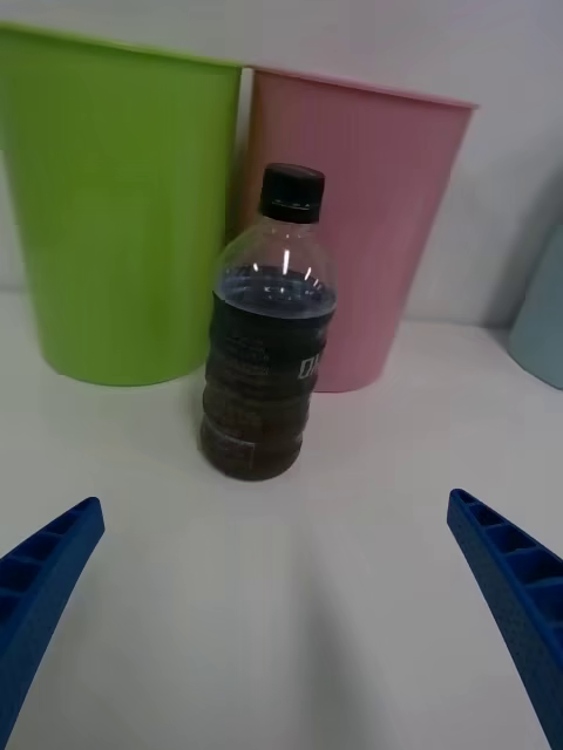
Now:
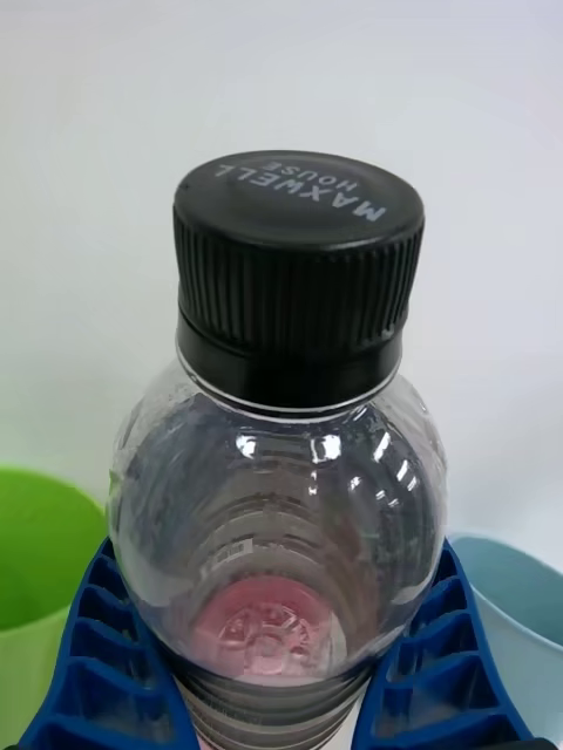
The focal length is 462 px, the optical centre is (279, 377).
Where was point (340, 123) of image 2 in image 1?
out of view
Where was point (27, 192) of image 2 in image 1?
out of view
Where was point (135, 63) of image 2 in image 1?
out of view
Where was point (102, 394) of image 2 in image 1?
out of view
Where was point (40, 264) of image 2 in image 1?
out of view
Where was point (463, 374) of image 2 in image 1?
out of view
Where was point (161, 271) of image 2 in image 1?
out of view
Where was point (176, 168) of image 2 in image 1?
out of view
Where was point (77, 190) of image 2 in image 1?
out of view
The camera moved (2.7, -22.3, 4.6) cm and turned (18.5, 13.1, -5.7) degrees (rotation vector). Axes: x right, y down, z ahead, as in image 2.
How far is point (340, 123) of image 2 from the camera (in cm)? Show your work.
Same point in image 1: out of view, so can't triangulate
Depth ≈ 34.5 cm
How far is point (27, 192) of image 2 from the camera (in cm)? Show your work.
Same point in image 1: out of view, so can't triangulate
Depth ≈ 30.9 cm
